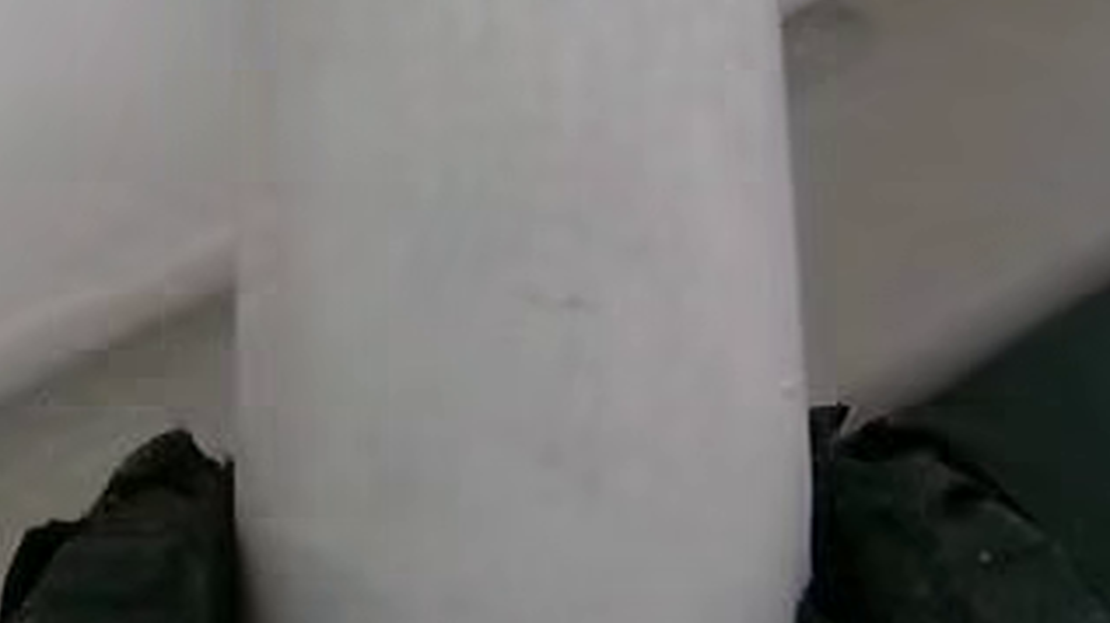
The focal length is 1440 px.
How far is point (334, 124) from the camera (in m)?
0.079
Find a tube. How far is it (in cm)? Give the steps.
Pixel: (509, 386)
Edge pixels: (239, 350), (800, 350)
Size in pixels = 800 − 239 = 561 px
Physical size ≈ 3.2 cm
Distance = focal length × physical size ÷ size in pixels = 1440 × 3.2 ÷ 561 = 8.2 cm
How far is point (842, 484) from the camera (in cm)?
8.3
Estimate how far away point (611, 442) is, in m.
0.076
